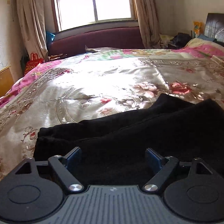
Of the floral bedspread seen at 103,89 and the maroon bench seen at 98,38, the one in front from the camera's view is the floral bedspread.
Looking at the spot at 89,99 and the spot at 191,28, what sits nearer the lens is the spot at 89,99.
The camera's distance to the spot at 198,46 comes out to 88.3 centimetres.
Comparing the spot at 59,43 and the spot at 145,103, the smaller distance from the camera belongs to the spot at 145,103.
In this image, the depth of the spot at 124,104 is roughly 32.7 centimetres.
The straight-line distance between the spot at 59,43 and the floral bedspread seen at 103,89 is 198.0 centimetres.
